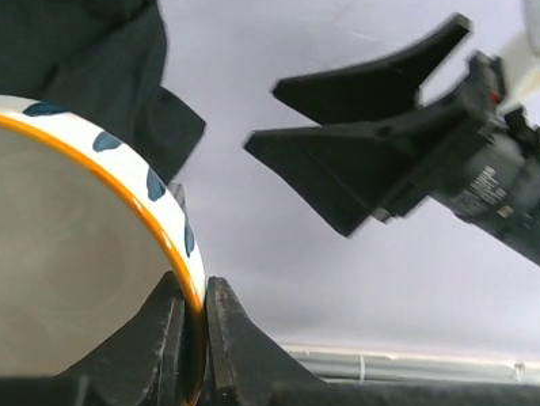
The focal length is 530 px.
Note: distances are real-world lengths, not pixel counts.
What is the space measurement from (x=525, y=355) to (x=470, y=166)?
586mm

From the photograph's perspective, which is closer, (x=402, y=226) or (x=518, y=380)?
(x=402, y=226)

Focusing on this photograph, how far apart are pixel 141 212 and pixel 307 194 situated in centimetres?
21.2

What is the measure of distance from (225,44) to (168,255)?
47.7 centimetres

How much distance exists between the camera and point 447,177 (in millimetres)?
295

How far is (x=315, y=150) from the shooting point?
0.299m

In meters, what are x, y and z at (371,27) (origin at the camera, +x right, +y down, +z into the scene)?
(0.096, -0.168, 0.536)

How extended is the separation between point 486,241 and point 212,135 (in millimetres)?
353

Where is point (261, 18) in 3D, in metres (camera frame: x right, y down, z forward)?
(-0.010, -0.182, 0.537)

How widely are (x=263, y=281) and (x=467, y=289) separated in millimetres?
264

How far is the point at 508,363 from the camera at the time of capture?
785mm

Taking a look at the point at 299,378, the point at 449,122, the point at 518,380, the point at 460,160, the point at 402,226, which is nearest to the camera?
the point at 299,378

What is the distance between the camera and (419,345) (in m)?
0.790

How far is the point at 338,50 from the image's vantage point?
55.1cm

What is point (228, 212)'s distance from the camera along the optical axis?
0.683 m

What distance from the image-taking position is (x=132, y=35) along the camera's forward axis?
383 millimetres

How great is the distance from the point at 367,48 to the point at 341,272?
302 millimetres

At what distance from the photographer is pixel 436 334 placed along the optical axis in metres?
0.773

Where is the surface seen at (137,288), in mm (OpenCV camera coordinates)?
(-38, 25, 150)

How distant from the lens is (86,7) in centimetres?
33.9

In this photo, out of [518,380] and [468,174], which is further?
[518,380]

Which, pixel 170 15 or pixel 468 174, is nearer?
pixel 468 174

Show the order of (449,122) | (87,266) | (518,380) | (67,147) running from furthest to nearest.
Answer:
(518,380)
(449,122)
(87,266)
(67,147)
